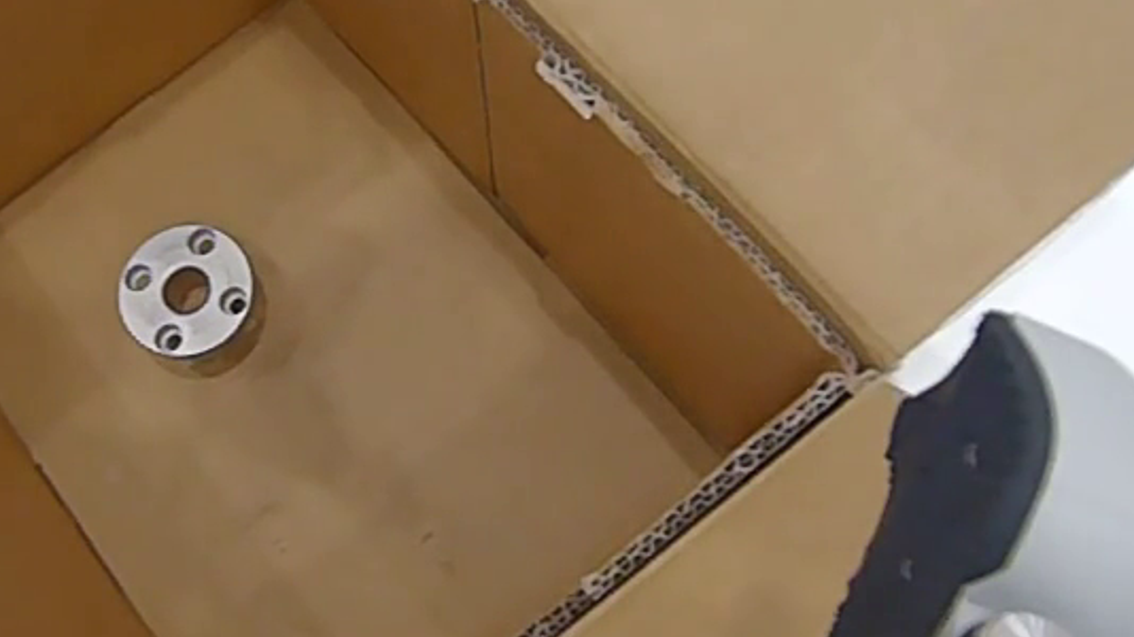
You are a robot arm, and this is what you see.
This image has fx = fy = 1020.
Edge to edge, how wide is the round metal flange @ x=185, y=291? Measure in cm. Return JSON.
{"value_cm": 6.2}
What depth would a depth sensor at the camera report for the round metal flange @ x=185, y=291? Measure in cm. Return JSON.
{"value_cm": 41.8}
